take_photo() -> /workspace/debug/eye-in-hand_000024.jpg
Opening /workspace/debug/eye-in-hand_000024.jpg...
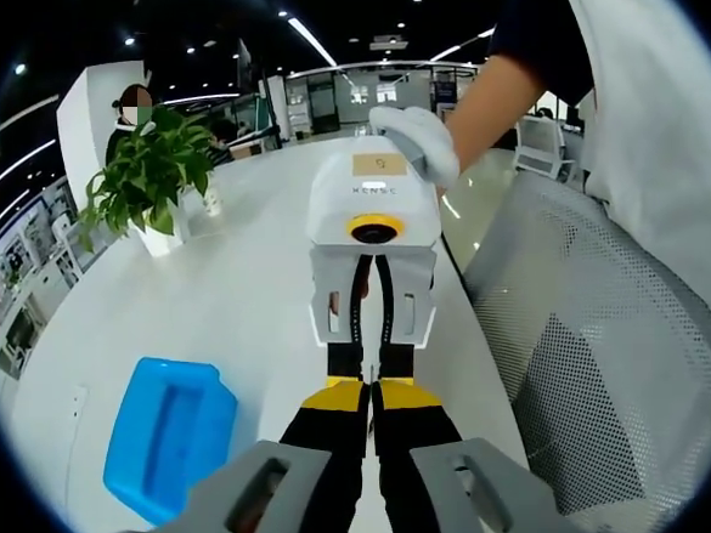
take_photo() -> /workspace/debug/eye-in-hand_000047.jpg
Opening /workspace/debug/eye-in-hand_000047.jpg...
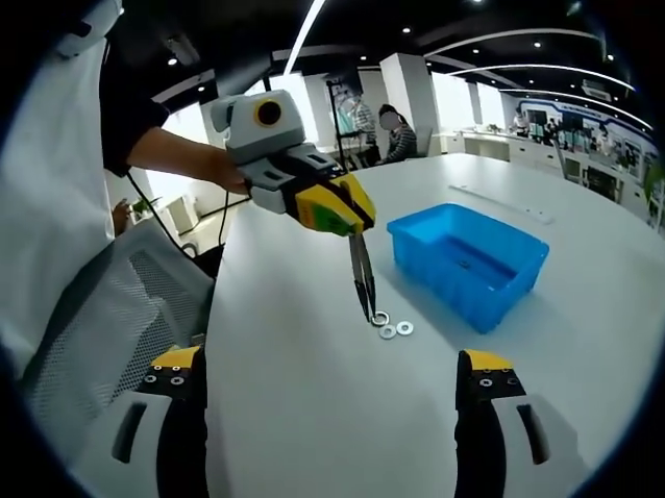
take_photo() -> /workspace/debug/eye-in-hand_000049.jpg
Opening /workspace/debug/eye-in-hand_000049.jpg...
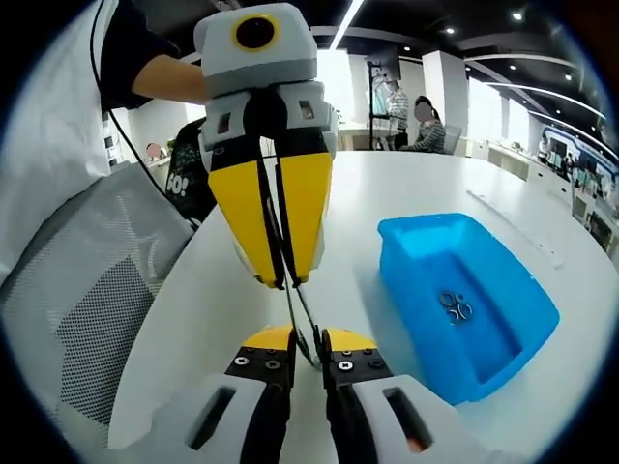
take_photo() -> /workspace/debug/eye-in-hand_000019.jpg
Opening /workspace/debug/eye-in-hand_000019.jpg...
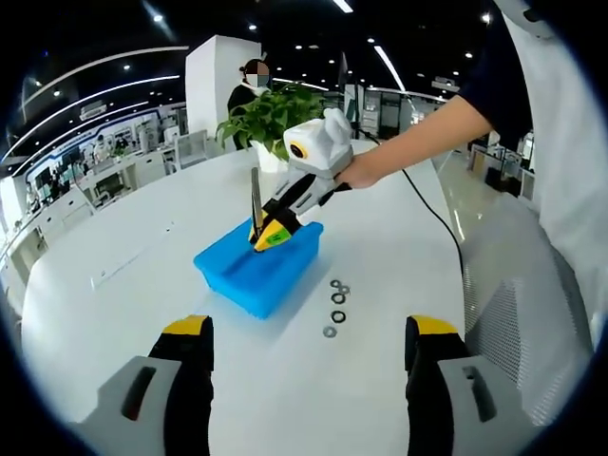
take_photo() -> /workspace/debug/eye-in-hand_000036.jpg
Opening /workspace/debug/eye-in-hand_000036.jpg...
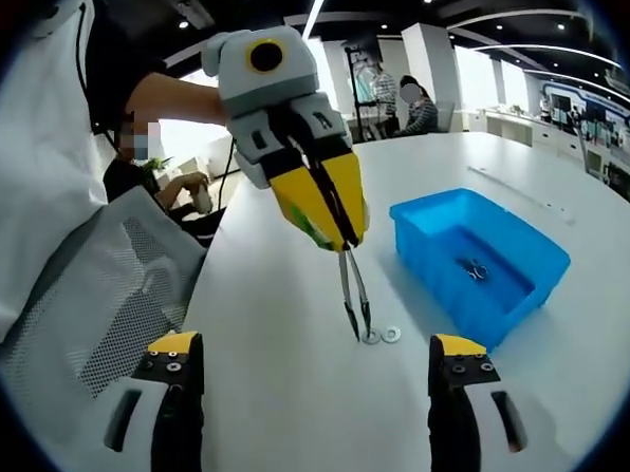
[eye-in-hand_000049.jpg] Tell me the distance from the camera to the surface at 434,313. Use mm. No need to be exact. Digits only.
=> 101
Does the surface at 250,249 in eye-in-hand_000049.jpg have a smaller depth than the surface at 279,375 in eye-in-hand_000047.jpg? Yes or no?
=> Yes.
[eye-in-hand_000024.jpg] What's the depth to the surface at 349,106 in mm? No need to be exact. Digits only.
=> 4836
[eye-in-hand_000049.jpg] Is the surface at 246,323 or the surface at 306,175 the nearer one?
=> surface at 306,175
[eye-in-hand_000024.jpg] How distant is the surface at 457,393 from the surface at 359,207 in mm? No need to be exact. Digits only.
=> 186
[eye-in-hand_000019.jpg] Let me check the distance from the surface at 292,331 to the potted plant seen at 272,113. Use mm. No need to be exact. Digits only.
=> 576
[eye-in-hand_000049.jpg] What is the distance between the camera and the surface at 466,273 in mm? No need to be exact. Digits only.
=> 176
